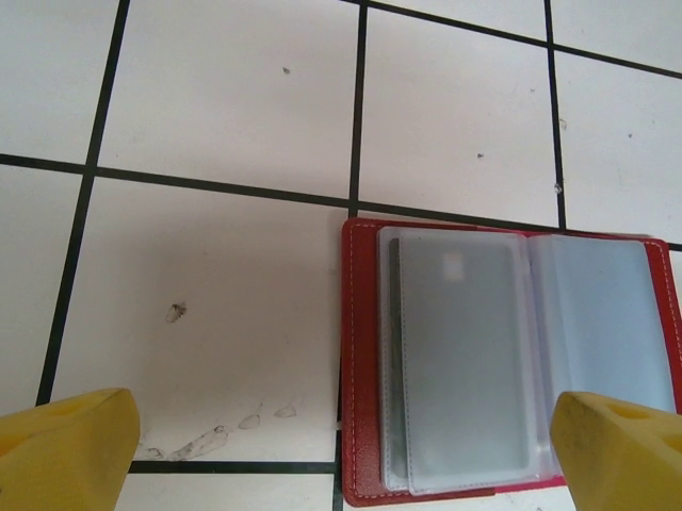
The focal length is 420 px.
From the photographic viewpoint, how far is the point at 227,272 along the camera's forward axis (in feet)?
0.51

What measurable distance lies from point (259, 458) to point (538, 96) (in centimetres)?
20.4

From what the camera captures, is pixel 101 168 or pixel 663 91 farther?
pixel 663 91

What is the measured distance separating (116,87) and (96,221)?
0.05m

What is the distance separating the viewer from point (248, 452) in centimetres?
14.5

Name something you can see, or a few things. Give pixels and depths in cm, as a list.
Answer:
- card holder (506, 357): 16.8 cm

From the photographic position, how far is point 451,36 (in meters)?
0.20

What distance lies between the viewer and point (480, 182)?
0.19 metres

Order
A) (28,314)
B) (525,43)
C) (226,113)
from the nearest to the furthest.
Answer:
(28,314) < (226,113) < (525,43)

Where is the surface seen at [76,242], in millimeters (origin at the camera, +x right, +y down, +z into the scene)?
(-93, -6, 147)

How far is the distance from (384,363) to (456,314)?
3.5 centimetres

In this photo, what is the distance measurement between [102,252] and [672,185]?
265mm

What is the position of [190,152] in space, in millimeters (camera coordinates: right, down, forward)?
(-58, -41, 163)

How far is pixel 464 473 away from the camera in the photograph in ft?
0.51

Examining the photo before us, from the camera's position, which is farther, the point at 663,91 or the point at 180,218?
the point at 663,91

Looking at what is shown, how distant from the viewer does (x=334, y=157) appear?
0.17 metres

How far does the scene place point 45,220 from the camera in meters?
0.15

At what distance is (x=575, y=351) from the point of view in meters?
0.17
